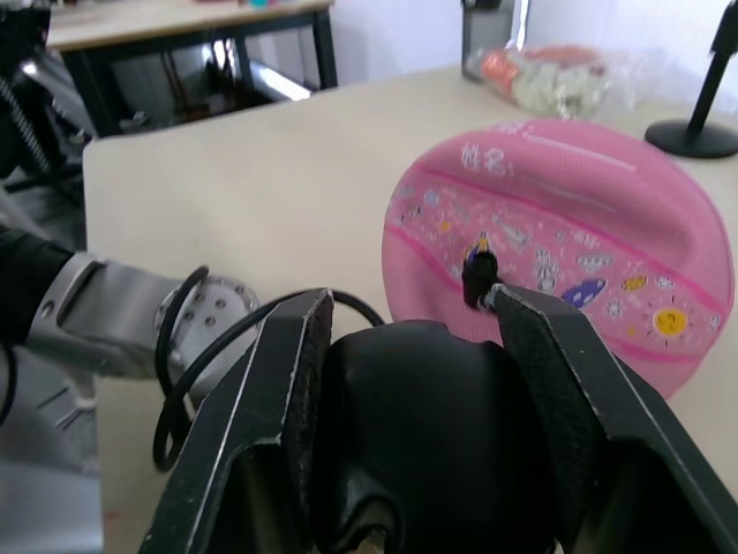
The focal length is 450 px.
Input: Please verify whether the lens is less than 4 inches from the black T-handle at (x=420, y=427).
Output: Yes
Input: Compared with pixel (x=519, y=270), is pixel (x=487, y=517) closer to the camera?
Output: Yes
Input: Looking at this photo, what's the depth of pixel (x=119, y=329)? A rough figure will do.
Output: The photo places pixel (x=119, y=329) at a depth of 9 inches.
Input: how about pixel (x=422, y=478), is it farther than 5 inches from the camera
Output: No
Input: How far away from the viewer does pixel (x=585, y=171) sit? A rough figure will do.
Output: The camera's distance to pixel (x=585, y=171) comes out to 8 inches.
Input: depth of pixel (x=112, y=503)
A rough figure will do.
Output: From the look of it, pixel (x=112, y=503) is 10 inches from the camera.
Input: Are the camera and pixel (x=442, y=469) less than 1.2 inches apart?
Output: No
